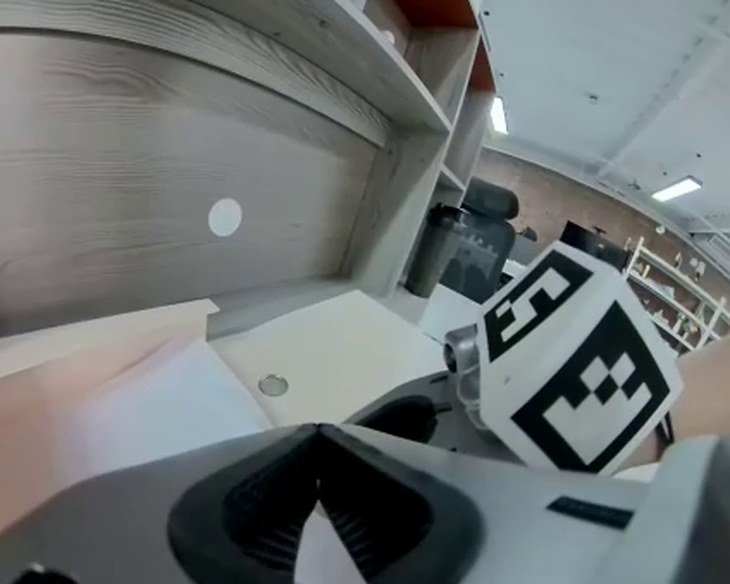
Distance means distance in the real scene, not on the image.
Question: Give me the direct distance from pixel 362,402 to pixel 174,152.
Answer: about 321 mm

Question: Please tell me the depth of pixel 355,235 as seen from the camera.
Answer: about 543 mm

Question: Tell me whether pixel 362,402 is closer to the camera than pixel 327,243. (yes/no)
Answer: yes

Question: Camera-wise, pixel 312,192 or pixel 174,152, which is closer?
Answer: pixel 174,152

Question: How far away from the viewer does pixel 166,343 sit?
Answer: about 178 mm

